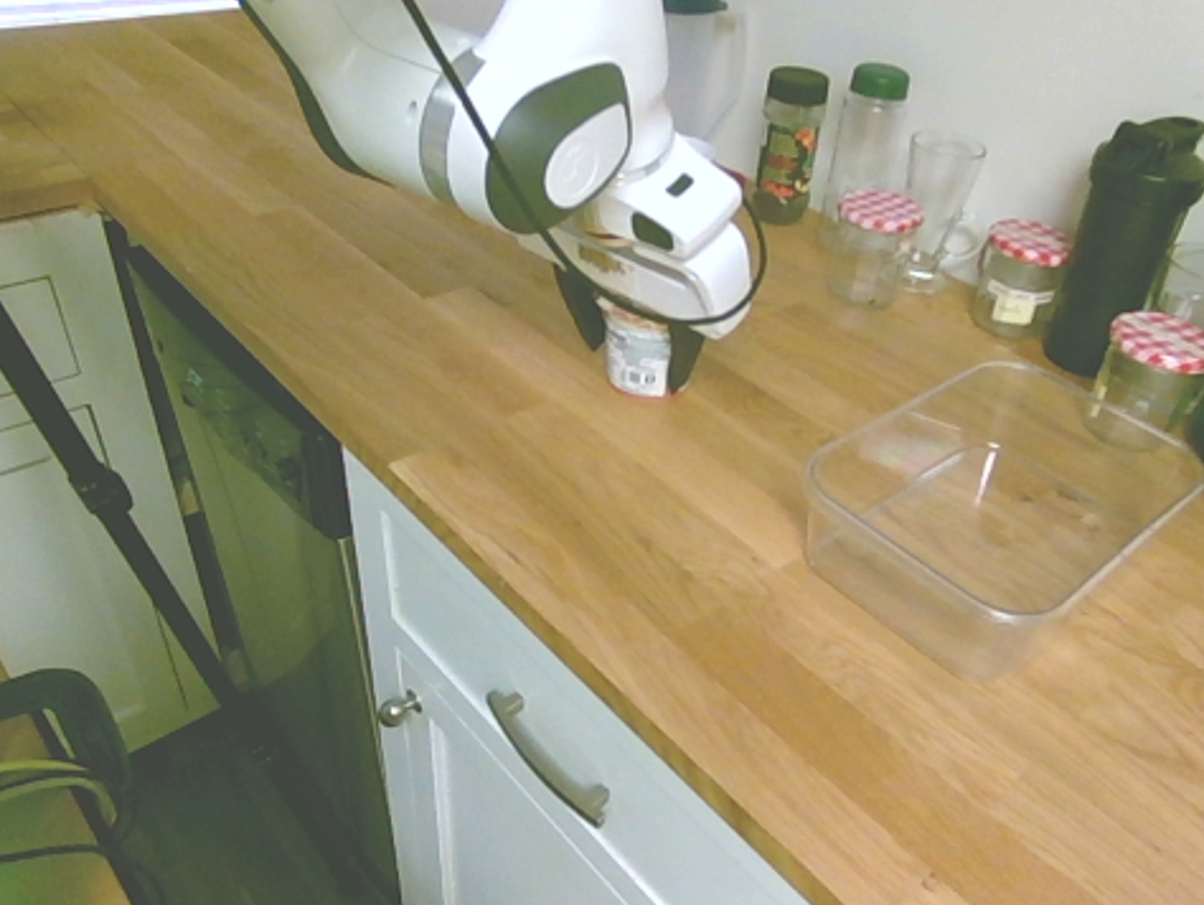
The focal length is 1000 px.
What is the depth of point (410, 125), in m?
0.530
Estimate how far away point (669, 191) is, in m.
0.628
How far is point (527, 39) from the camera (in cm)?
51.6
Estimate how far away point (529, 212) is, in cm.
53.5
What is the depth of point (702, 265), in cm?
63.8
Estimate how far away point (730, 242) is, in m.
0.652
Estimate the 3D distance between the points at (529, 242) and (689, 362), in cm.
15.1
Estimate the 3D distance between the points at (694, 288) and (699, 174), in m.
0.073
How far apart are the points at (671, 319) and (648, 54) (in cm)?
19.9
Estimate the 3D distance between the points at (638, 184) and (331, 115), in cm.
18.3
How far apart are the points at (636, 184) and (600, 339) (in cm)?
21.6
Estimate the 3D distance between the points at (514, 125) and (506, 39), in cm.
5.1
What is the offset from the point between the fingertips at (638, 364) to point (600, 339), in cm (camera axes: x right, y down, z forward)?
-3.2, -2.2, 0.9
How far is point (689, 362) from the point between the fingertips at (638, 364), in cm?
6.5
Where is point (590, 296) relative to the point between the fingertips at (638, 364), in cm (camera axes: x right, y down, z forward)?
-3.7, -5.1, -3.2
